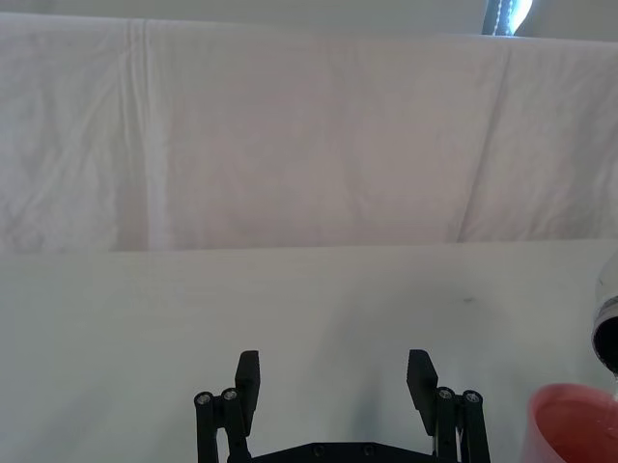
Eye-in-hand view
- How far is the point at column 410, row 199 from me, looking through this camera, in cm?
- 62.0 cm
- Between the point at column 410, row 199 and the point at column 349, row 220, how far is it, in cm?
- 10.6 cm
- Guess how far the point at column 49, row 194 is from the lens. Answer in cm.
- 54.4 cm
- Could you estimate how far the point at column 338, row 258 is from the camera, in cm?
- 54.6 cm
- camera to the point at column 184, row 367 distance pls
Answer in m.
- 0.354 m
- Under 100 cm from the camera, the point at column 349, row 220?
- yes
